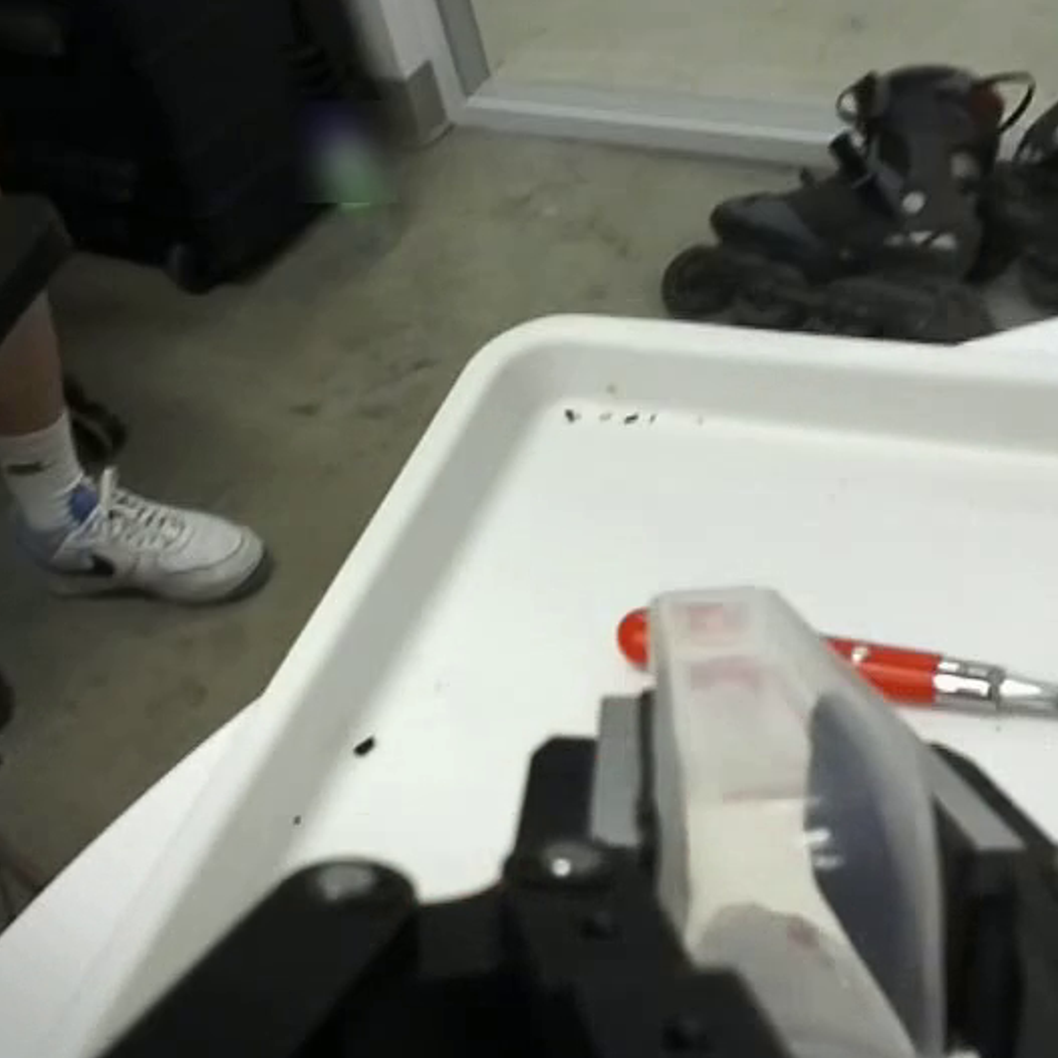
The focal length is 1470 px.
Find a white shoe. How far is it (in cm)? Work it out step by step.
Pixel: (157, 551)
Opposite edges: (18, 527), (261, 545)
Size in the image = √((261 − 18)² + (545 − 527)²) = 244 px
Actual size ≈ 27.9 cm
Depth = focal length × actual size ÷ size in the image = 1470 × 27.9 ÷ 244 = 168.1 cm
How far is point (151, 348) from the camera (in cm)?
210.3
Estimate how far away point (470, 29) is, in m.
2.33
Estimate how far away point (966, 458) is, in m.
0.42
